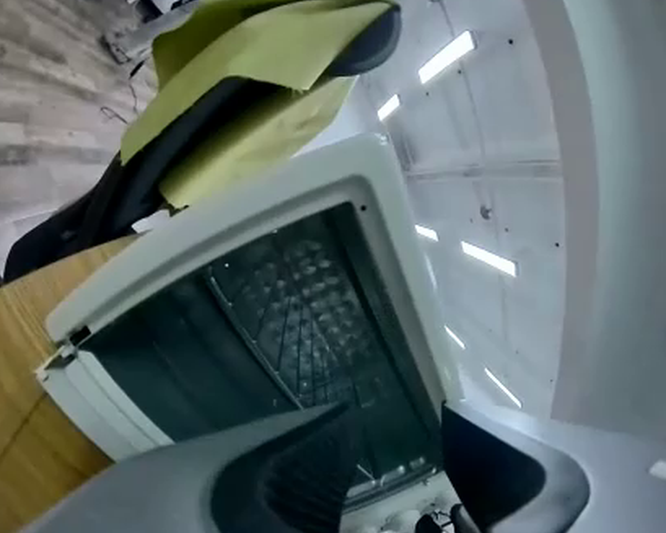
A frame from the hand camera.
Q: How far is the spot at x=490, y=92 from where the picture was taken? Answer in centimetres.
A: ~226.2 cm
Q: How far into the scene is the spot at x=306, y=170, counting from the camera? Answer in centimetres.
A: ~11.6 cm
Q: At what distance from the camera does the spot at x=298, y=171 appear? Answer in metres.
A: ~0.116 m
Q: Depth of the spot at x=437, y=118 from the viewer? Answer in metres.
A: ~3.456 m
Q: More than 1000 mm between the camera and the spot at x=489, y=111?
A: yes
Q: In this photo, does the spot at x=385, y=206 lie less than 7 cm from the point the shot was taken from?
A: no
